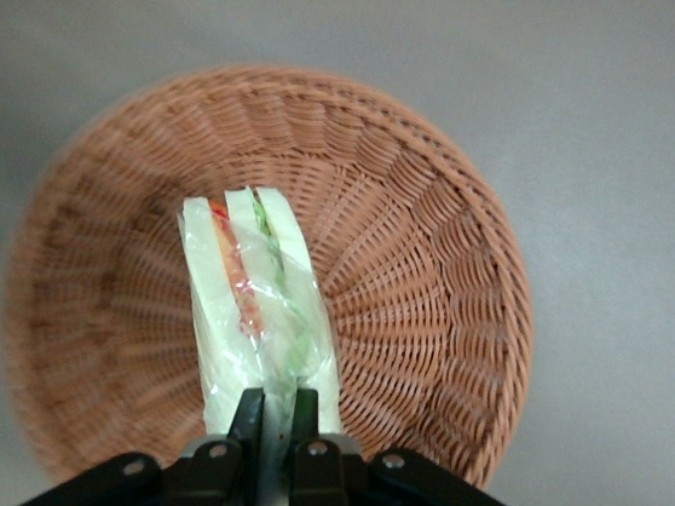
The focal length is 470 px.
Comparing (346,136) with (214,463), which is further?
(346,136)

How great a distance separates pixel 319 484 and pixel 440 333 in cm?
21.0

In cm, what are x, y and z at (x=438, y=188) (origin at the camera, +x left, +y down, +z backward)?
(-5.5, -3.5, -25.7)

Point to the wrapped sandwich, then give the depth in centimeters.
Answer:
(253,309), 18.5 centimeters

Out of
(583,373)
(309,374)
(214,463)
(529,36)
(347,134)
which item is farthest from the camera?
(583,373)

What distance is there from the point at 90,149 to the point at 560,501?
36.8 cm

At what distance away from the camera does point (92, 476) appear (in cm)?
10.5

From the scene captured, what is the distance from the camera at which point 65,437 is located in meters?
0.272

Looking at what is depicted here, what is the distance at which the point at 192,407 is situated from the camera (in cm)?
30.4

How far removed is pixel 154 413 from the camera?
302mm

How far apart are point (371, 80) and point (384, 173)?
6.1 centimetres

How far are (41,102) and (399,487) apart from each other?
0.321m

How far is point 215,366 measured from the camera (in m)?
0.173

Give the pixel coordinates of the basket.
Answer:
(434, 272)

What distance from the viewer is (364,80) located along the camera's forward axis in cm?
29.1

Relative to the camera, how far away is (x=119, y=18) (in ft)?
0.962

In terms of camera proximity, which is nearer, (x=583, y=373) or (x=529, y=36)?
(x=529, y=36)

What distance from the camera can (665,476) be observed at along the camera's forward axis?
312 millimetres

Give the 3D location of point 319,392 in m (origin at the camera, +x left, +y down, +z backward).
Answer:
(0.006, 0.051, -0.171)
